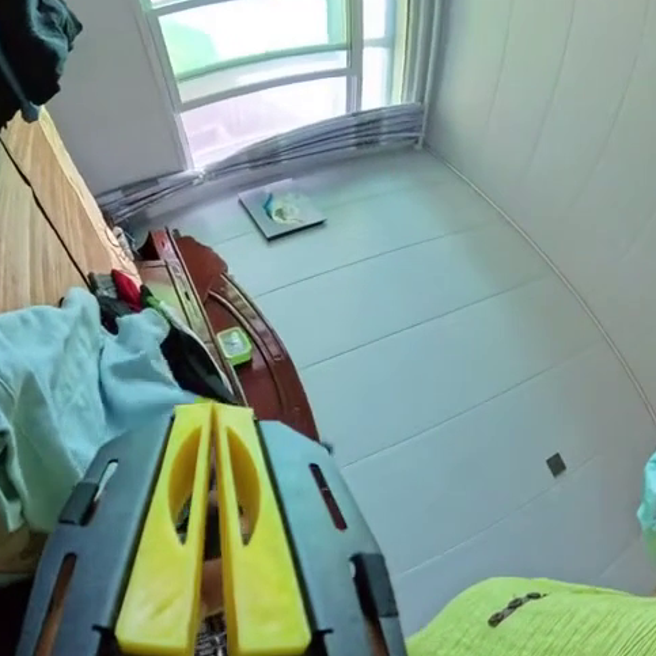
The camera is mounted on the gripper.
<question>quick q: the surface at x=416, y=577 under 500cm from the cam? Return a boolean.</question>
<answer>true</answer>
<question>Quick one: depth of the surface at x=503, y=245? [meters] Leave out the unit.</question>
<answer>3.620</answer>
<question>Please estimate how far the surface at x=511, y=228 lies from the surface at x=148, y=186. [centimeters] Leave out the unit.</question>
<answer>346.5</answer>
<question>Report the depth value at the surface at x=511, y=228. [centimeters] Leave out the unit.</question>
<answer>378.7</answer>
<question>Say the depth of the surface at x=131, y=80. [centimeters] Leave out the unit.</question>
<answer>241.0</answer>
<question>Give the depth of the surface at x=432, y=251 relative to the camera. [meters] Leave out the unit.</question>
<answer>3.434</answer>
